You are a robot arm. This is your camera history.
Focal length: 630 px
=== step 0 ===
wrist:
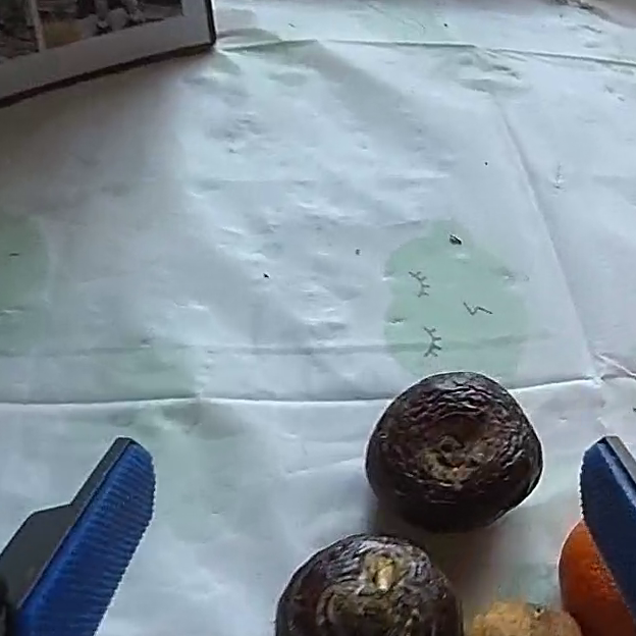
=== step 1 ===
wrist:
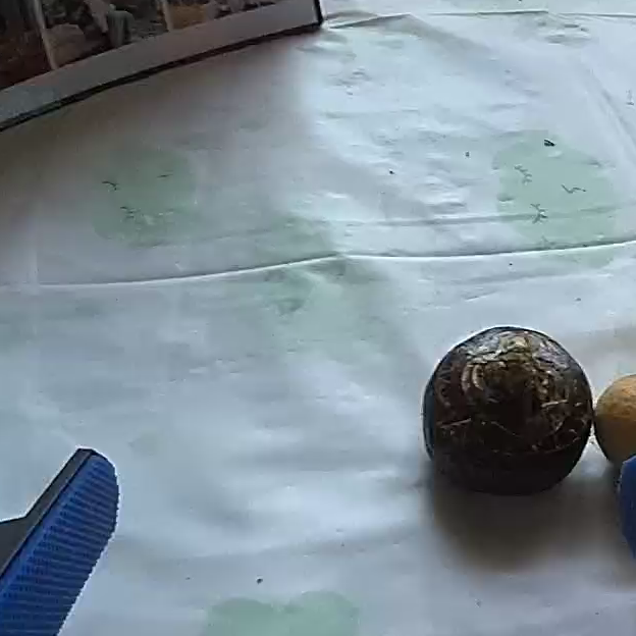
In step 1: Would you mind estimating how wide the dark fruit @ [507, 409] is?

1.5 inches

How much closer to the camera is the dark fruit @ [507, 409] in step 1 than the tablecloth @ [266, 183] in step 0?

3.5 inches

